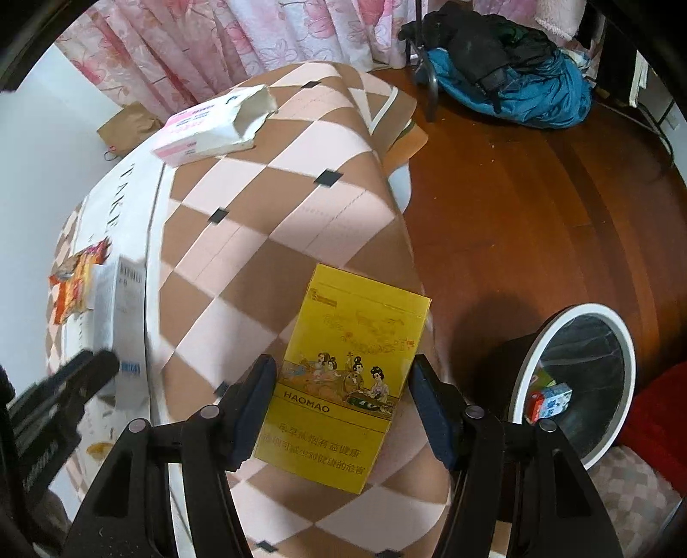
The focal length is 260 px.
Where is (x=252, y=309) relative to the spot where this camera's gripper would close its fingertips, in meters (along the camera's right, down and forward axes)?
(-0.051, -0.027, 0.015)

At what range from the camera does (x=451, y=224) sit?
570 millimetres

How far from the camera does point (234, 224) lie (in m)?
0.160

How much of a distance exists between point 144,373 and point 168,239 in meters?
0.105

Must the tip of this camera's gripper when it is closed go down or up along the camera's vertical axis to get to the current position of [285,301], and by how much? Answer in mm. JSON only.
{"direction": "up", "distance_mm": 31}

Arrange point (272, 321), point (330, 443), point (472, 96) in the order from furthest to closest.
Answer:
point (472, 96) → point (272, 321) → point (330, 443)

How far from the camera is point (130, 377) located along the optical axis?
0.134 metres

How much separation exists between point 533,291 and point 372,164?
0.548 meters

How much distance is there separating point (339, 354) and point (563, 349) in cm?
48.5

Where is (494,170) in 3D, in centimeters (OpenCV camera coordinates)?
(41.1, -32.6, 57.3)

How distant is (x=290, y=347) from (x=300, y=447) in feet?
0.157

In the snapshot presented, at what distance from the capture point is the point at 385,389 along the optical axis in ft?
0.349

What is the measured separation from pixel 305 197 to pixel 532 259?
1.959 feet

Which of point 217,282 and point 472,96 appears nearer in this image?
point 217,282

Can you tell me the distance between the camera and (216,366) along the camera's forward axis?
14.2 centimetres

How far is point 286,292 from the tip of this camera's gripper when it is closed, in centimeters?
4.9

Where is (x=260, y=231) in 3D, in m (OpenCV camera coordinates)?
(-0.049, -0.037, 0.154)

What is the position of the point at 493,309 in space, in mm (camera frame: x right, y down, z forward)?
(332, 39, 512)

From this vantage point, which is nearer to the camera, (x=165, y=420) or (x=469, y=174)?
(x=165, y=420)

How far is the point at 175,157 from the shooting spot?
7.02 inches

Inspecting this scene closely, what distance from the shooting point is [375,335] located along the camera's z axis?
4.40 inches

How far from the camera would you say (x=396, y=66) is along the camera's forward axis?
2.362ft

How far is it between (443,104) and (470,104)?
5.39 inches

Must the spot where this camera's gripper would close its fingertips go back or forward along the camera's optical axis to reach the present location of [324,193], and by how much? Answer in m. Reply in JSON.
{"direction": "forward", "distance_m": 0.021}

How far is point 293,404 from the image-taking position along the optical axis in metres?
0.109

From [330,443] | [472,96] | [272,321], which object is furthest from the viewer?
[472,96]
